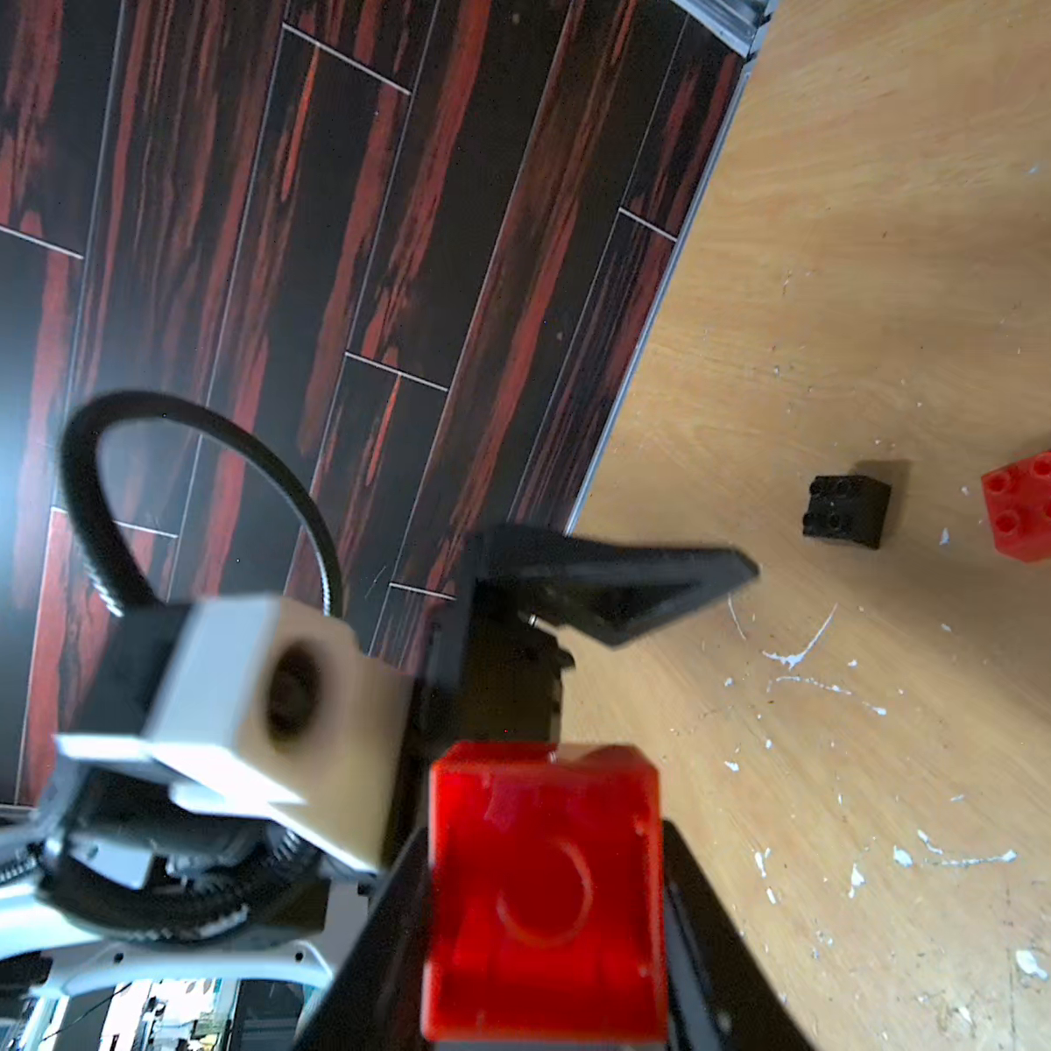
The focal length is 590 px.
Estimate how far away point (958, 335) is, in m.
0.282
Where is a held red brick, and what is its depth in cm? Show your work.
Location: (540, 891)
Opposite edges: (433, 892), (663, 896)
Size in pixels = sqrt((663 - 433)**2 + (896 - 892)**2) = 230 px
Actual size ~ 3.0 cm
Distance from the camera = focal length * actual size / size in pixels = 590 * 3.0 / 230 = 7.7 cm
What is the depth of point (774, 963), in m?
0.294
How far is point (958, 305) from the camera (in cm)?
28.6
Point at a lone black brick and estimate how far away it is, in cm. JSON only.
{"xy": [847, 510], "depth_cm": 29.4}
